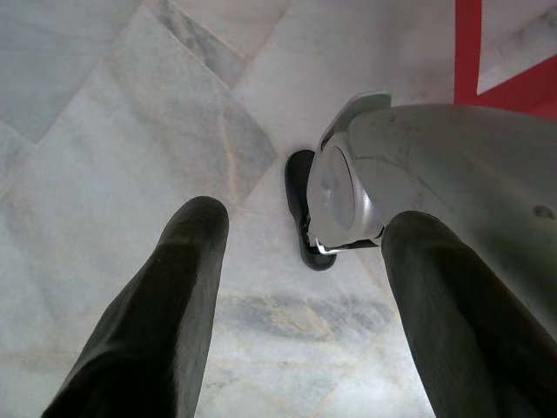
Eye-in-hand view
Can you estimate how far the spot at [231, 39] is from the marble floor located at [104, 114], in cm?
The actual distance between the marble floor located at [104, 114] and the spot at [231, 39] is close to 25.0 centimeters.
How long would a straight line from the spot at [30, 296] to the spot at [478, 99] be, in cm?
distance from the spot at [30, 296] to the spot at [478, 99] is roughly 77.5 centimeters
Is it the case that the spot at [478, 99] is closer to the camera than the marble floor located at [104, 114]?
yes
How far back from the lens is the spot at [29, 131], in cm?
The picture puts the spot at [29, 131] at a depth of 59.5 centimeters.
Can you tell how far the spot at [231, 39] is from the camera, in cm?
Measured from the camera, the spot at [231, 39] is 58.8 centimeters away.
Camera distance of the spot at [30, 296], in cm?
The spot at [30, 296] has a depth from the camera of 61.3 centimeters.
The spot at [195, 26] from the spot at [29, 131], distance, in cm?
A string stretched from the spot at [195, 26] to the spot at [29, 131] would measure 33.6 centimeters.
